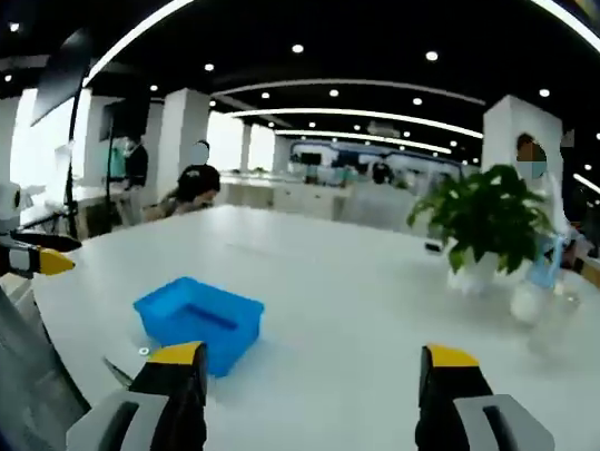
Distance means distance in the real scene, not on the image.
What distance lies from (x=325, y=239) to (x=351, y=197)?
3.348ft

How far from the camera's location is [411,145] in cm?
410.2

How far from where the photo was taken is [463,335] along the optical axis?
0.299 meters

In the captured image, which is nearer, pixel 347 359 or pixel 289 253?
pixel 347 359

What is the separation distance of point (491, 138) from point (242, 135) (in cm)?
474.1

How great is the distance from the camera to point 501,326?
297 mm

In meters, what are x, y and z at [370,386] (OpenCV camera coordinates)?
(0.083, 0.195, 0.227)

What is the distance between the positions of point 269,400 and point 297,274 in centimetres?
32.7

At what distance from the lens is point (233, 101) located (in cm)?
430.0

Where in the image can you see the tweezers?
(118,372)

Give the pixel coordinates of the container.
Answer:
(198, 322)

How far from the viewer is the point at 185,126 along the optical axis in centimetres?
340.3

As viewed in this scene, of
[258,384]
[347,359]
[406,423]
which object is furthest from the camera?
[347,359]

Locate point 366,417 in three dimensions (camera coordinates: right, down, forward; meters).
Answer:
(0.070, 0.205, 0.184)

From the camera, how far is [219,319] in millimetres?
341

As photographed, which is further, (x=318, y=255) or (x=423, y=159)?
(x=423, y=159)

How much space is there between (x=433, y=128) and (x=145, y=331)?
511.0 cm

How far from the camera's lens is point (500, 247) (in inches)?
14.24

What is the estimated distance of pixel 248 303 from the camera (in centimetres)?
32.9
